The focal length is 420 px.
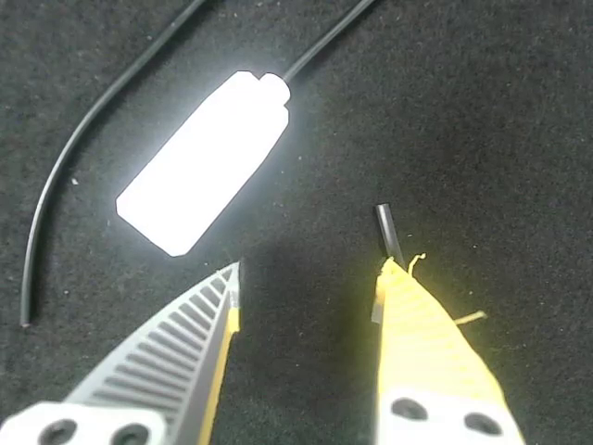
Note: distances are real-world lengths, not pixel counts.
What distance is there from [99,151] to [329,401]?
0.116m

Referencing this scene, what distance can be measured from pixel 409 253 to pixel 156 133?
0.308 feet

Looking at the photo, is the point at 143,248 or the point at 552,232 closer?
the point at 143,248

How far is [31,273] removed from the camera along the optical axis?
128 millimetres

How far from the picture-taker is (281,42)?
0.130 meters

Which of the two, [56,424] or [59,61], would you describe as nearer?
[56,424]

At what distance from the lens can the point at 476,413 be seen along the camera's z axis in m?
0.074

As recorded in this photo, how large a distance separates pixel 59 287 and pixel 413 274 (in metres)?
0.118

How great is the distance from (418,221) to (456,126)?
3.5cm

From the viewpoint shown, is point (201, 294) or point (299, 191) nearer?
point (201, 294)

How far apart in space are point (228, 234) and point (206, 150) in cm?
4.1

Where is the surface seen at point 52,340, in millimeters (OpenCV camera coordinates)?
(-74, 39, 134)

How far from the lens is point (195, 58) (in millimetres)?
126

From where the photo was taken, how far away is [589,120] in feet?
0.503

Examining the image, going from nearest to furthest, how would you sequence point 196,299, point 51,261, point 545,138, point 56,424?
point 56,424 < point 196,299 < point 51,261 < point 545,138

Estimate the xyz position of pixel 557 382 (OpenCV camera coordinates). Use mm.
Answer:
(113, 69, 175)

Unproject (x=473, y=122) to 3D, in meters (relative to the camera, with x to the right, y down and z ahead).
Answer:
(0.064, -0.032, 0.145)

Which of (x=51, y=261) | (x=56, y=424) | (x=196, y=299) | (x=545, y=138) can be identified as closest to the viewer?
(x=56, y=424)

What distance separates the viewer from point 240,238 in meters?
0.139

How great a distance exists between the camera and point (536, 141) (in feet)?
0.495

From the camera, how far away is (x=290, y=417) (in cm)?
15.4

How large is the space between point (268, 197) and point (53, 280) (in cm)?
7.1

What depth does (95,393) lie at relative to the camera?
0.078m
